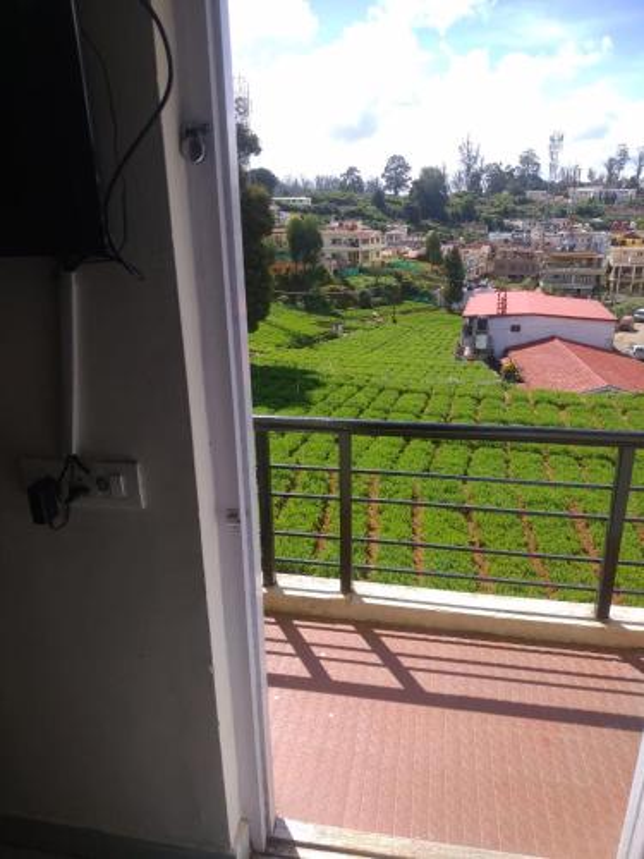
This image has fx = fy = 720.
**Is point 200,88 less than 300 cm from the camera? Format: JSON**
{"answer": true}

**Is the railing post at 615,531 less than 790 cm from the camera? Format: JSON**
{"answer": true}

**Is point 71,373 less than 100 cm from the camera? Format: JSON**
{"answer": false}

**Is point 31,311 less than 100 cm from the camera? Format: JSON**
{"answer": false}

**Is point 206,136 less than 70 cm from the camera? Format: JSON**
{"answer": false}

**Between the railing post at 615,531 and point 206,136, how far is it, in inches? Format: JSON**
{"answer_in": 99.0}

